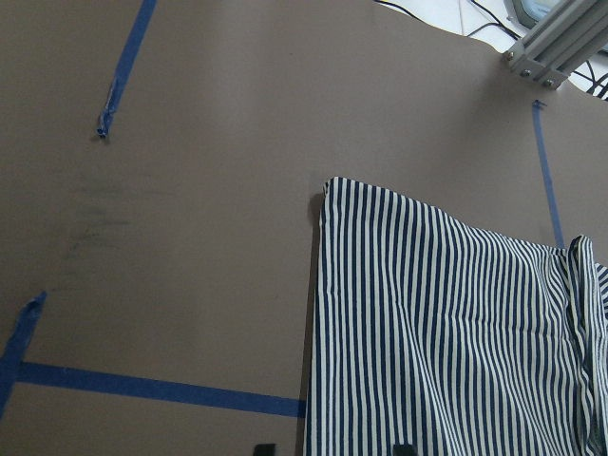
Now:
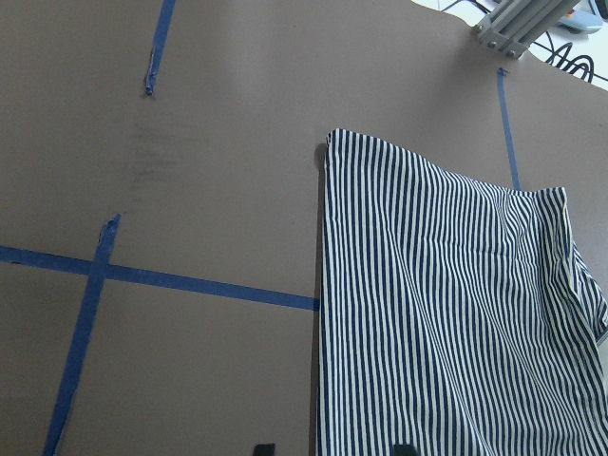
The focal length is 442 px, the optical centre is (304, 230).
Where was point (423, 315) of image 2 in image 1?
[443, 423]
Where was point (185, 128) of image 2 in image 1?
[145, 178]
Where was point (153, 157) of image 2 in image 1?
[99, 215]
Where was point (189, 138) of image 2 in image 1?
[149, 190]
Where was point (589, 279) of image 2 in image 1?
out of view
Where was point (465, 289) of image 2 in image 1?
[498, 380]
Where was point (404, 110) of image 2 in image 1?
[421, 152]
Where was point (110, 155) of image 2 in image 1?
[43, 214]
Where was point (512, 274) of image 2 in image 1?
[558, 358]
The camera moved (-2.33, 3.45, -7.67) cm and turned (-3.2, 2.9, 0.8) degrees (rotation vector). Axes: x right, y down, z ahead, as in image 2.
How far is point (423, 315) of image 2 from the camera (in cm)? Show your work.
Same point in image 1: (443, 423)
Lens distortion: small
With the camera's turn undone = (443, 423) rotated by (3.2, -2.9, -0.8) degrees = (418, 390)
Disparity in y = 390 - 315 = 75 px
Pixels from centre = 390 - 230 = 160 px
Depth = (focal length × move down - pixels from centre × move ahead) / disparity = (442 × 3.45 - 160 × (-7.67)) / 75 = (1524.9 - (-1227.2)) / 75 = 2752.1 / 75 = 36.7 cm
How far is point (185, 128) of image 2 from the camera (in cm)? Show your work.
Same point in image 1: (145, 178)
Lens distortion: small
With the camera's turn undone = (145, 178) rotated by (3.2, -2.9, -0.8) degrees = (117, 154)
Disparity in x = 117 - 185 = -68 px
Pixels from centre = 117 - 304 = -187 px
Depth = (focal length × move right - pixels from centre × move ahead) / disparity = (442 × (-2.33) - (-187) × (-7.67)) / (-68) = (-1029.86 - 1434.29) / (-68) = -2464.15 / (-68) = 36.2 cm
